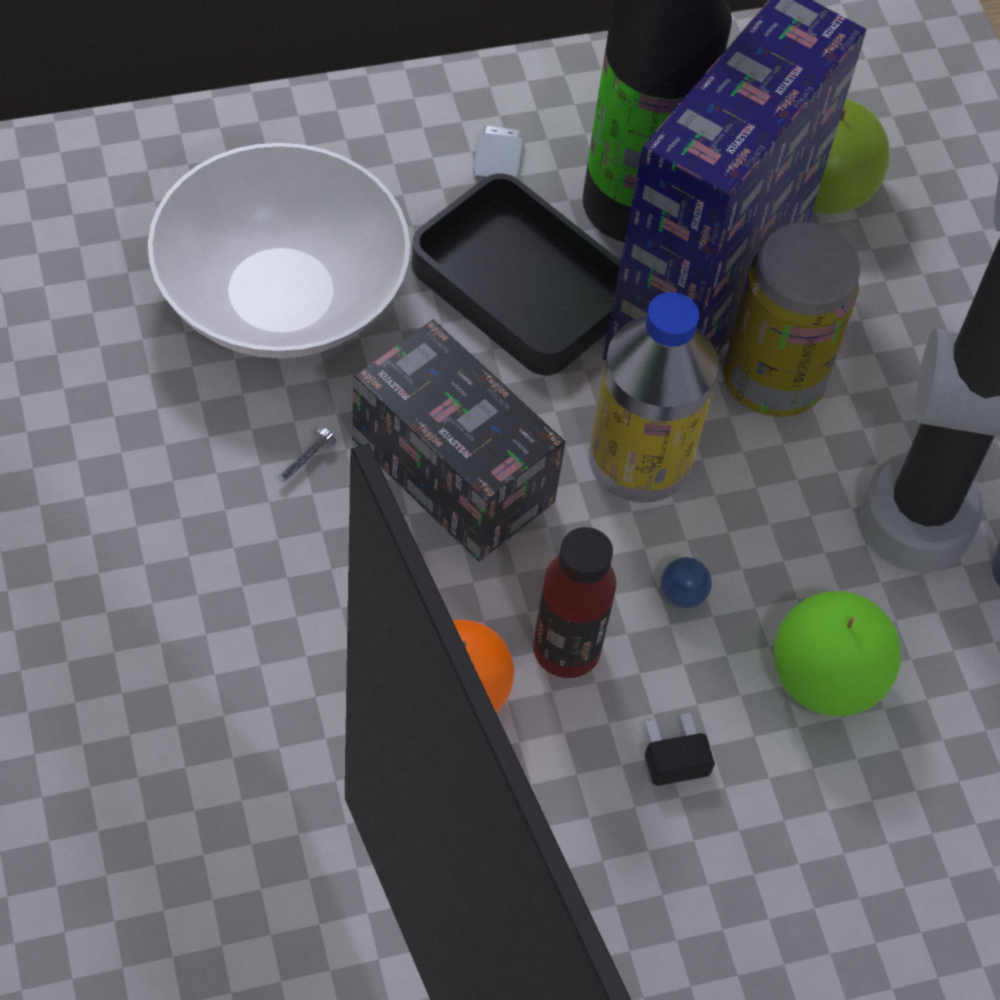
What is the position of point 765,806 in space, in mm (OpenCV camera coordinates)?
(158, 182, 1304)

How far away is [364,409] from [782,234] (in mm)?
282

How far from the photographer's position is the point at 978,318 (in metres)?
1.21

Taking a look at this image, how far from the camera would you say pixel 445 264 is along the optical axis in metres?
1.49

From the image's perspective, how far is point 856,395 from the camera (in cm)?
146.2

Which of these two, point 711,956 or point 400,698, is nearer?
point 400,698

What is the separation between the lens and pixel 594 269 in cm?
149.8

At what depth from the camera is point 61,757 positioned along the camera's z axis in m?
1.29

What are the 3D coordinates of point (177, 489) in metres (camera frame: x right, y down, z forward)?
(-0.204, -0.007, 1.389)

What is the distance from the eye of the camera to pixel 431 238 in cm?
149.3

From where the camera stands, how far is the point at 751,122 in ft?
4.24

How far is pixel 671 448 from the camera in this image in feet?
4.45

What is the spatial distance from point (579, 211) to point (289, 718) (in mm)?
435

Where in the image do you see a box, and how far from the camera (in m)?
[456, 439], 1.335 m

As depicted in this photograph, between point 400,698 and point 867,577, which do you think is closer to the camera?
point 400,698

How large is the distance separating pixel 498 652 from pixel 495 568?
0.331 ft

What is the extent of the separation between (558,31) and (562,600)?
2.582ft

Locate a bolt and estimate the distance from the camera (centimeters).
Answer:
(321, 442), 140.4 centimeters
